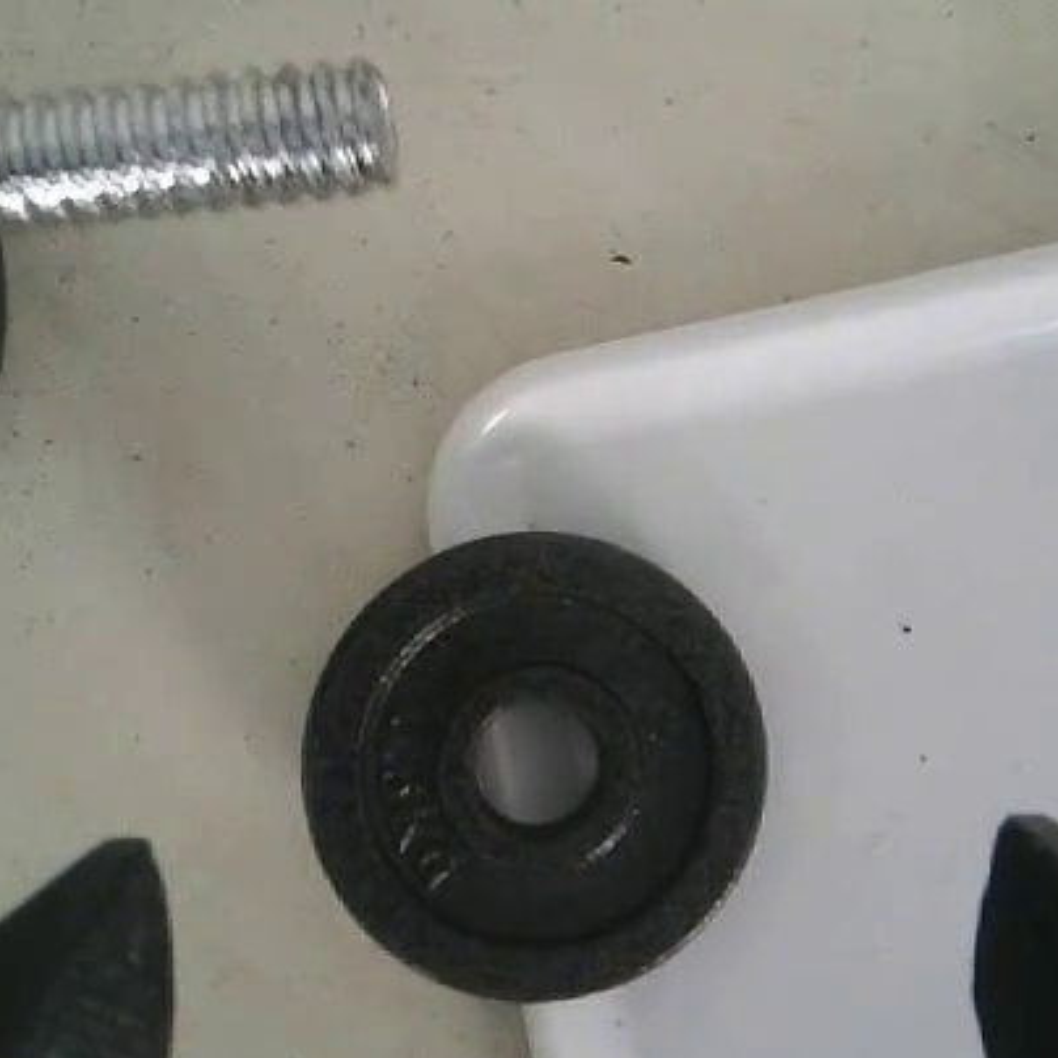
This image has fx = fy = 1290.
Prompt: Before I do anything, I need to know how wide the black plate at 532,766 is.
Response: 8.9cm

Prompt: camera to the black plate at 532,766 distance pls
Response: 25.9cm

